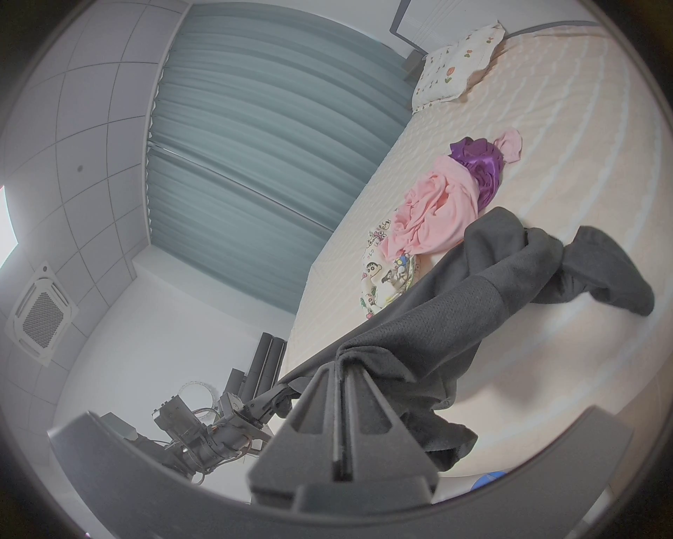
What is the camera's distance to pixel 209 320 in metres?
2.343

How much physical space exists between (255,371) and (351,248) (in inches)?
83.93

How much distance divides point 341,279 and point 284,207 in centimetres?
131.3

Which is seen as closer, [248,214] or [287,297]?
[248,214]

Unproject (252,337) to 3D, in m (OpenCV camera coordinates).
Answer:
(-1.272, 1.036, 2.543)

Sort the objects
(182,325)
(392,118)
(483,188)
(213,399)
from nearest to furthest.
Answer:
1. (483,188)
2. (392,118)
3. (213,399)
4. (182,325)

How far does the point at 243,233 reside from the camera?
78.96 inches

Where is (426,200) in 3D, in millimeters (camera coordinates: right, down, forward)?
(183, -140, 330)

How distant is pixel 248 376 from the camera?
6.408ft

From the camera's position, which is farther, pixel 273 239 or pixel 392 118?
pixel 273 239

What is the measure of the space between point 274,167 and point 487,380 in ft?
6.235

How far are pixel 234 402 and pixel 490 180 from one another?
21.86 inches

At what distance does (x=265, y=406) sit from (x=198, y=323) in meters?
2.836

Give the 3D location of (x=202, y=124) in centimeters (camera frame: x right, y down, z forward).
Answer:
(-129.7, -141.2, 120.6)

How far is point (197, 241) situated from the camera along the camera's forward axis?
2.125 m

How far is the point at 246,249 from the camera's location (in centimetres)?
216.0

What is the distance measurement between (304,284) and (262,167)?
153.2 centimetres

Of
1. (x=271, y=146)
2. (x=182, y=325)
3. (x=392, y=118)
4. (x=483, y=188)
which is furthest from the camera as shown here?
(x=182, y=325)

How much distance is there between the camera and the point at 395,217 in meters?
0.426

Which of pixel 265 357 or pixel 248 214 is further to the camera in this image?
pixel 265 357

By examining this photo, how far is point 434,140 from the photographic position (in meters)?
0.528

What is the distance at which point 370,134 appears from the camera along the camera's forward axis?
129.9cm

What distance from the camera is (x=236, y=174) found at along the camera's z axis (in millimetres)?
1557
